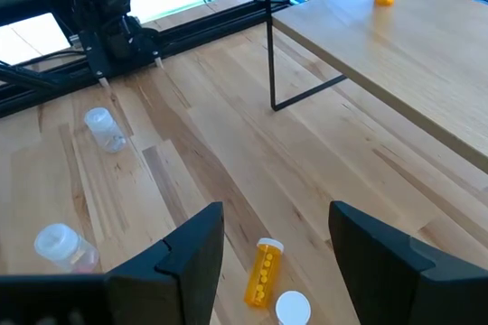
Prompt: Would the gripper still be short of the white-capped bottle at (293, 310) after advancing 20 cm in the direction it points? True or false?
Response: False.

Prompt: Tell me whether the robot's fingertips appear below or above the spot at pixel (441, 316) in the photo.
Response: Above.

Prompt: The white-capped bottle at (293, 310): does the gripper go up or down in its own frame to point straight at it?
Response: Down.

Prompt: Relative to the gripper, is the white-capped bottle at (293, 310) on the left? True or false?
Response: False.

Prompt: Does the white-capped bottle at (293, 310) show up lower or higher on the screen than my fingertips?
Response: Lower.

